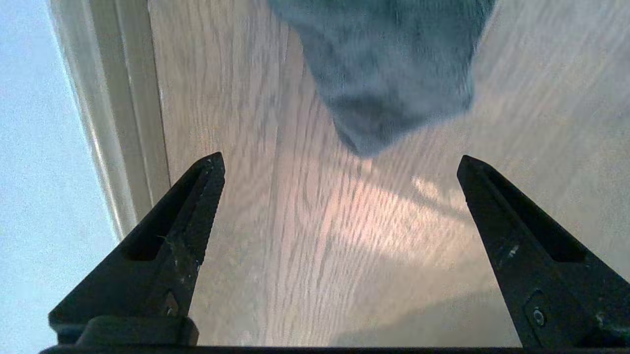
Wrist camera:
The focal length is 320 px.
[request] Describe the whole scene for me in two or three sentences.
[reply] The view looks down at a wood-grain floor with a dark grey-green cloth lying near the top. A pale baseboard and a light bluish wall run along the left side. Two black gripper fingers come in from the lower corners, and there's a patch of light and some shadow on the floor.
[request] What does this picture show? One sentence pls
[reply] A black two-fingered gripper is open over a wooden floor, with a dark grey-green cloth ahead of it and a pale baseboard on the left.
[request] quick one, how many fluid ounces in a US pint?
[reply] 16 US fluid ounces
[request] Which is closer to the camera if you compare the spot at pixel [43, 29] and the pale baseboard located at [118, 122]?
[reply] It's the spot at pixel [43, 29].
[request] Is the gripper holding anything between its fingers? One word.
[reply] No
